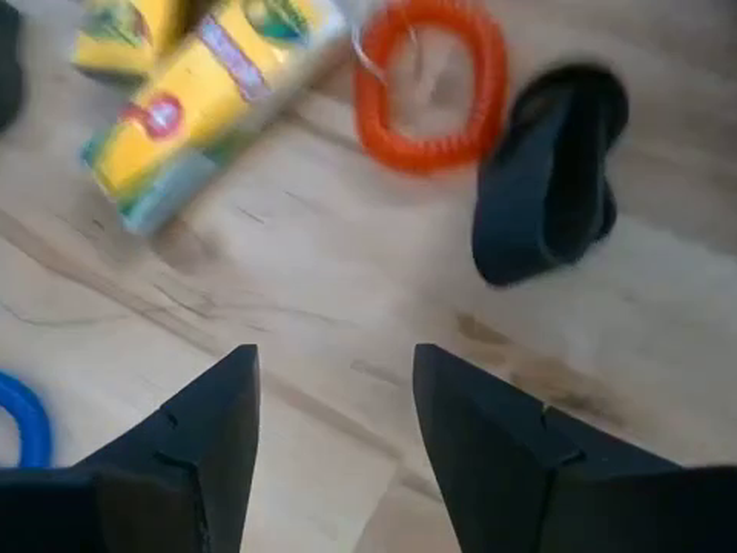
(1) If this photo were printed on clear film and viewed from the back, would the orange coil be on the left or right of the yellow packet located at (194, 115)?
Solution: left
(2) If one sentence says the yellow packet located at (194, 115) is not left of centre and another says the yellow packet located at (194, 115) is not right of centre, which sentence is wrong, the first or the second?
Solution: the first
